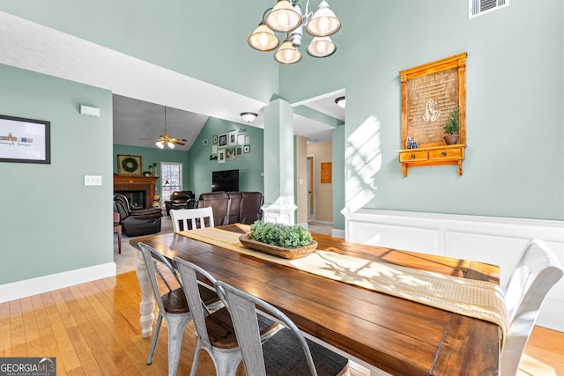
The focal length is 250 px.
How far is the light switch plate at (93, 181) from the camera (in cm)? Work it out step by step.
Opposite edges: (83, 180), (102, 180)
Actual size ≈ 22.3 cm
Size in pixels = 102 − 83 = 19 px
Depth = focal length × actual size ÷ size in pixels = 250 × 22.3 ÷ 19 = 293.4 cm
